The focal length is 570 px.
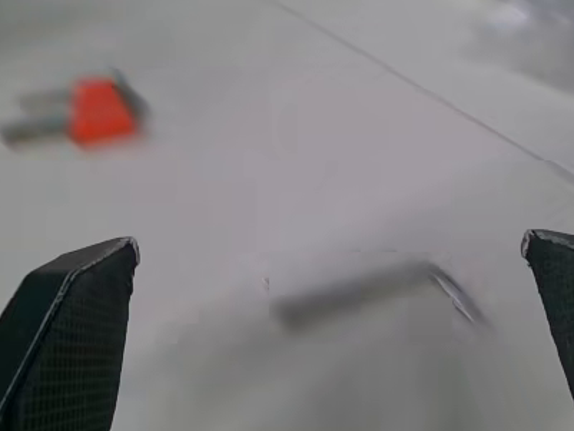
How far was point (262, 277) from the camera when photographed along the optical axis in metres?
0.203

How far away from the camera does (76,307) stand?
73mm

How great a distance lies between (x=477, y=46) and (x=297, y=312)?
22.5 centimetres

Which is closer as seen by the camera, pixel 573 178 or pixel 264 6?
pixel 573 178

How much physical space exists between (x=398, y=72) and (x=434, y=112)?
3.9 cm

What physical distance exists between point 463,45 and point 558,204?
13.3 cm

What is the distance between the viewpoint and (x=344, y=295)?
200 millimetres

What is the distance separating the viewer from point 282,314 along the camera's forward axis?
19.1 cm

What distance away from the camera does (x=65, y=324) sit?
69 millimetres

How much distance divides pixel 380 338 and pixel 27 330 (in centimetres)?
13.8

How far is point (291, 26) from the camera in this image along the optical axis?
13.79 inches

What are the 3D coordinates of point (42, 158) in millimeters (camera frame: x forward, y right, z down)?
(250, -110, -26)

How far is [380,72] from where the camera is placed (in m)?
0.318

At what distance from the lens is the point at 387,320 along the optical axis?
0.632 feet

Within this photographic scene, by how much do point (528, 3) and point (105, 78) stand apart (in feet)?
0.789

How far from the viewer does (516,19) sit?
33.1cm

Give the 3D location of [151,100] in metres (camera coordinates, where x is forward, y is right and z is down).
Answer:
(0.284, -0.068, -0.058)

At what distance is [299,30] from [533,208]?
17.8 cm

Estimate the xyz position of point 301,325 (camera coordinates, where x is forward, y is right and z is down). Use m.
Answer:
(0.188, 0.005, 0.037)
